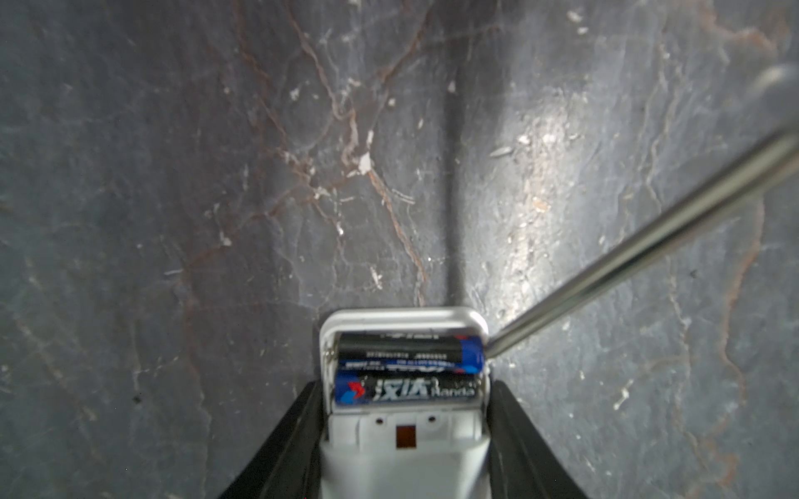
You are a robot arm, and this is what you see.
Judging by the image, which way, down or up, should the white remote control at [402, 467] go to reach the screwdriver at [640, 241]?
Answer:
Up
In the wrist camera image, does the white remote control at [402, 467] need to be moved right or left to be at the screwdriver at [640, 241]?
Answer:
Right
